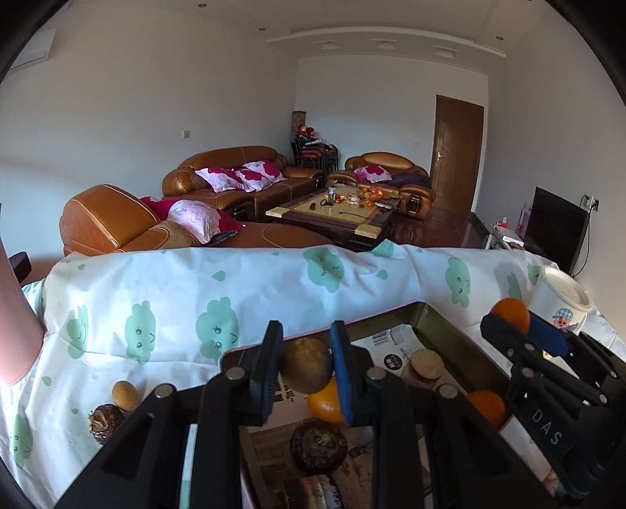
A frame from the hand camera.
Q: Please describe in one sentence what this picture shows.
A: A black gripper holds a round brown object above a newspaper-lined tray on a cloth-covered surface, with a living room containing leather sofas, a coffee table and a television in the background.
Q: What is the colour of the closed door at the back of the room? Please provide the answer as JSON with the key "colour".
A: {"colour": "brown"}
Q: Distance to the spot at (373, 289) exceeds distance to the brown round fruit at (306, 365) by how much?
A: roughly 139 millimeters
